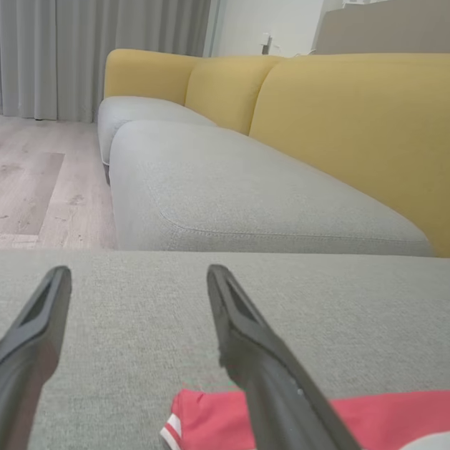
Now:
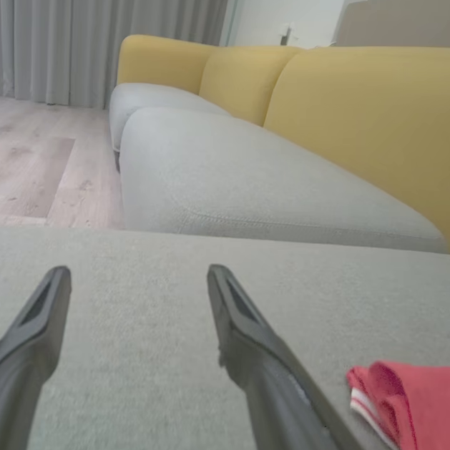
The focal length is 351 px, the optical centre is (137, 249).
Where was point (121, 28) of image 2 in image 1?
[106, 43]
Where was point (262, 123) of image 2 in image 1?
[248, 132]
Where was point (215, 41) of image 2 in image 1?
[199, 53]
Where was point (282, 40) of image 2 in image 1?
[264, 49]
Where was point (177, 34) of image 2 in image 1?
[160, 47]
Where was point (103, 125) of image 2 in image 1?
[92, 139]
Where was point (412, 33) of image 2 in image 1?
[388, 39]
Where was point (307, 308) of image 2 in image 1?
[291, 323]
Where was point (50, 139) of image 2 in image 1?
[39, 154]
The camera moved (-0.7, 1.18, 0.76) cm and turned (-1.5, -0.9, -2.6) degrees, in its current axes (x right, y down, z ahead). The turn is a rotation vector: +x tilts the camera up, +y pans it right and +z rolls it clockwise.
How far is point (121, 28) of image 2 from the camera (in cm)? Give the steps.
In image 1: (106, 43)
Lens distortion: small
With the camera's turn undone = (106, 43) rotated by (1.5, 0.9, 2.6) degrees = (121, 30)
Shift in y = 30 − 28 = 2 px, too small to triangulate
Depth by eye ≈ 314.8 cm
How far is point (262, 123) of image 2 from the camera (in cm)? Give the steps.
In image 1: (248, 132)
Lens distortion: small
With the camera's turn undone = (248, 132) rotated by (1.5, 0.9, 2.6) degrees = (261, 126)
Shift in y = 126 − 123 = 3 px, too small to triangulate
Depth by eye ≈ 159.5 cm
